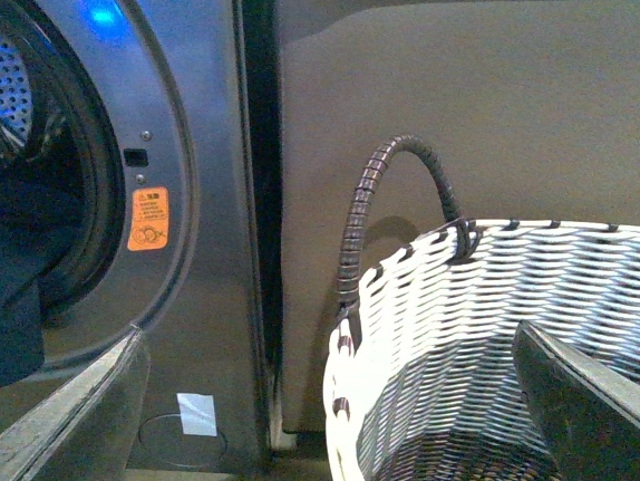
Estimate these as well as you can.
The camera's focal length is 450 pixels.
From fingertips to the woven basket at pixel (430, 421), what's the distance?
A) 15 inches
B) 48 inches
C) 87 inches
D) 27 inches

A

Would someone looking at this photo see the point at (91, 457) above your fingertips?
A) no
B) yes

A

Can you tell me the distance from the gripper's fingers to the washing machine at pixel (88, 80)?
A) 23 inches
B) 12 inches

B

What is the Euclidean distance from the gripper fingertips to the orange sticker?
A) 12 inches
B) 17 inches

A

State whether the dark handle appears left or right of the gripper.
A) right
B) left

A

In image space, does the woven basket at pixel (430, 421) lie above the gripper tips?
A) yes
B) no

B

